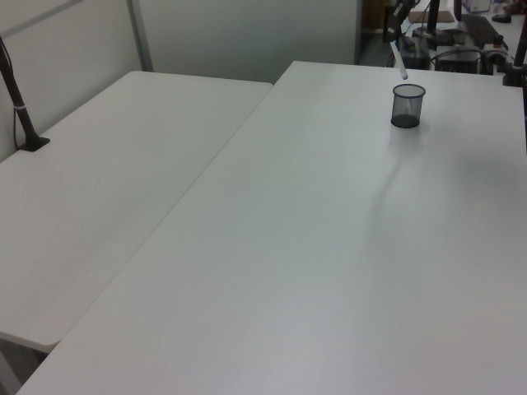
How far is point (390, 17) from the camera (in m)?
1.241
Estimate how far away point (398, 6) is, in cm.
124.0
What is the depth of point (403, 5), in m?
1.232
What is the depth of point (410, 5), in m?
1.269
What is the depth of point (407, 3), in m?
1.235
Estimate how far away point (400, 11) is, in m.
1.243
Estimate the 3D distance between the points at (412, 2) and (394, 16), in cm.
5.3
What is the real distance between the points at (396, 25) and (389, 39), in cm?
7.2
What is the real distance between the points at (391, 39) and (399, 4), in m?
0.109
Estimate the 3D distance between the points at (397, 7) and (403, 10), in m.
0.017
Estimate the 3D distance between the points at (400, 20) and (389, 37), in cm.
5.4
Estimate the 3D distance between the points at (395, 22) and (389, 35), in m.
0.070
